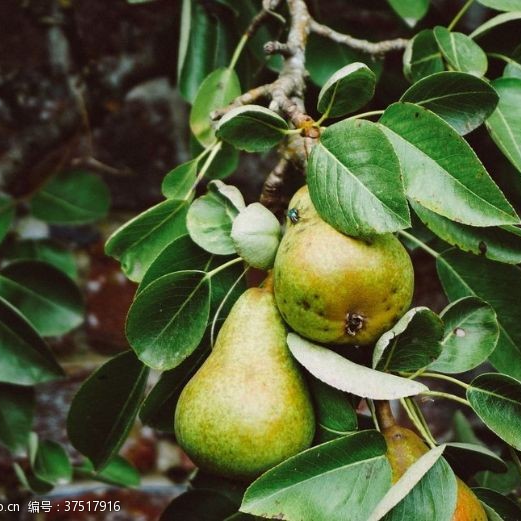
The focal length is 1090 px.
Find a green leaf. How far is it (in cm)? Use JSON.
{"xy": [491, 240], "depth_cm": 56.3}
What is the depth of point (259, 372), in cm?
52.9
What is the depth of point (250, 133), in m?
0.55
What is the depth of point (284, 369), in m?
0.54
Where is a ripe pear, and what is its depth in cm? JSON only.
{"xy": [245, 396], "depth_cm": 52.0}
